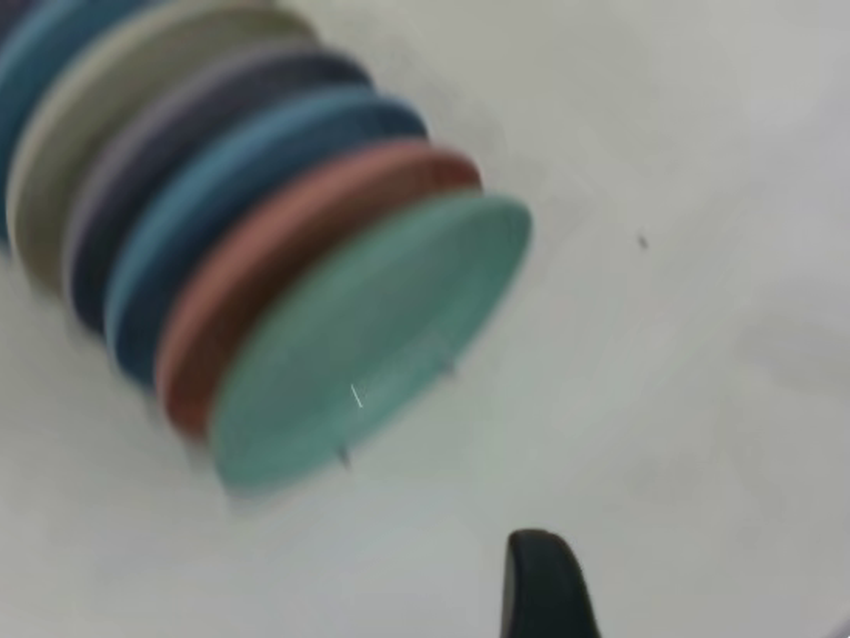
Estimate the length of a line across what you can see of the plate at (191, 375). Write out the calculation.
True size ≈ 16.2 cm
Opposite edges: (157, 388), (428, 144)
Size in the image = √((428 − 157)² + (388 − 144)²) = 365 px
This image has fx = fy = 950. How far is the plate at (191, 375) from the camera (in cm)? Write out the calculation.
Depth = focal length × true size / size in the image = 950 × 16.2 / 365 = 42.2 cm
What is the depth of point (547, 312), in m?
0.571
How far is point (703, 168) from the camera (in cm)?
58.9
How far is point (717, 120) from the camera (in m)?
0.596
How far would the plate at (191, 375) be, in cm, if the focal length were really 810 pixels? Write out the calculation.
Depth = focal length × true size / size in the image = 810 × 16.2 / 365 = 36.0 cm
